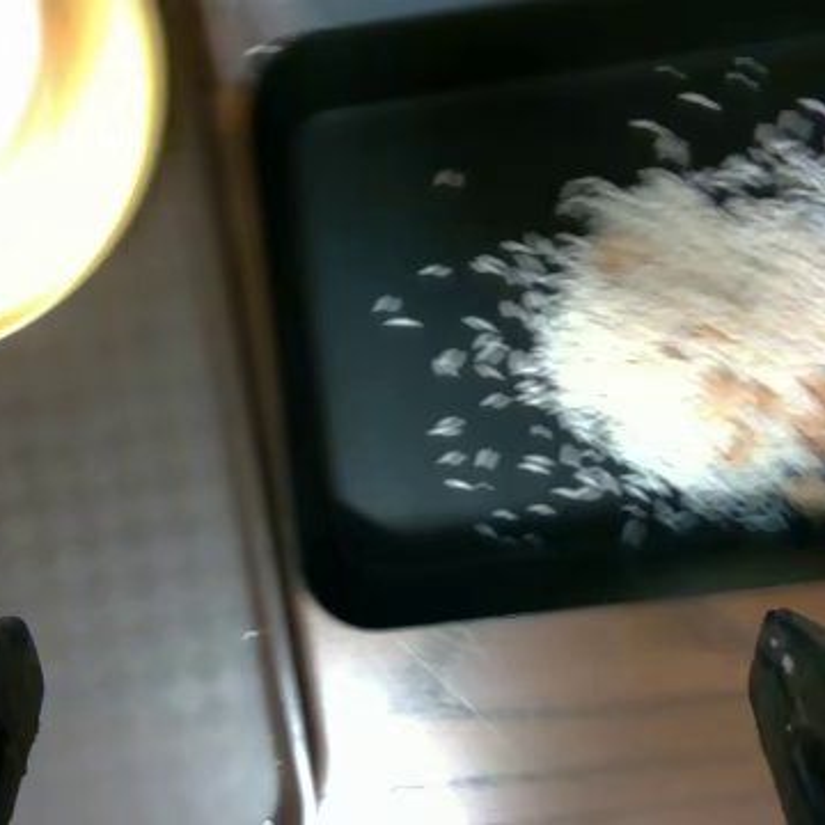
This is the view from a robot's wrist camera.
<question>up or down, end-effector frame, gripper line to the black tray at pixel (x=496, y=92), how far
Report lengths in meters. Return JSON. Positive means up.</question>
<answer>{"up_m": 0.064}</answer>
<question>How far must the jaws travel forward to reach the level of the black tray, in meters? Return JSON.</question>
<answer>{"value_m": 0.216}</answer>
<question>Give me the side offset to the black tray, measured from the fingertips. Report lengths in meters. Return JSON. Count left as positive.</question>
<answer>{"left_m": -0.040}</answer>
